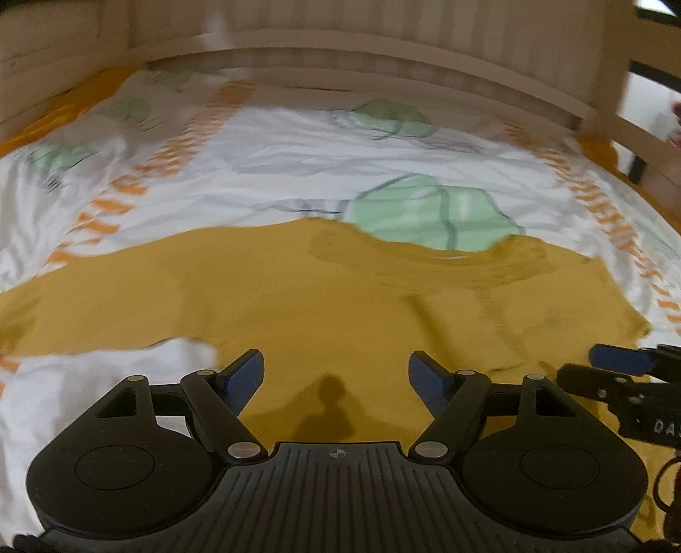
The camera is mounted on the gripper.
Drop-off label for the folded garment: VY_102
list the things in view A mustard-yellow top, a white patterned sheet, a bed with slatted sides, and black grippers with blue pads.
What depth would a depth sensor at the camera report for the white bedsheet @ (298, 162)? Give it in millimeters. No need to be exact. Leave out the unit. 456
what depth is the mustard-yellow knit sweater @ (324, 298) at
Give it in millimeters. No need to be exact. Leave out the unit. 249
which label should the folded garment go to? It should go to VY_102.
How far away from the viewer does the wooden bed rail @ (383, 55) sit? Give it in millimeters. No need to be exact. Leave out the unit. 829
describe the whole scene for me A mustard-yellow long-sleeved top is spread out on a white sheet printed with green shapes and orange stripes, inside a bed with pale slatted sides. One sleeve is stretched out to the left and the other looks folded over the body. A black gripper with blue pads is in the foreground, and part of another one shows at the right edge.
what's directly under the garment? a white patterned sheet
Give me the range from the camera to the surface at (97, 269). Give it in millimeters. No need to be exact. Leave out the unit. 242
